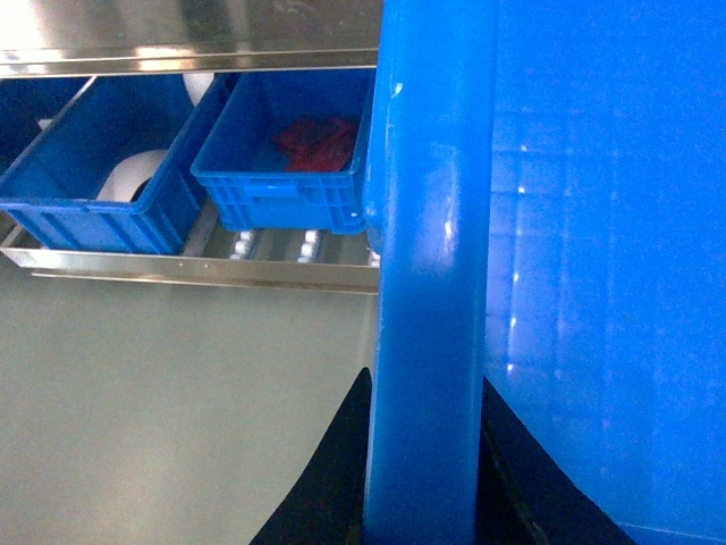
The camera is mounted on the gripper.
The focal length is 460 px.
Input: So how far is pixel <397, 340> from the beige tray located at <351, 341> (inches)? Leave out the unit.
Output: not in view
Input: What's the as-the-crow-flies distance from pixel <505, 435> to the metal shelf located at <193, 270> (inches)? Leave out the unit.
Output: 34.8
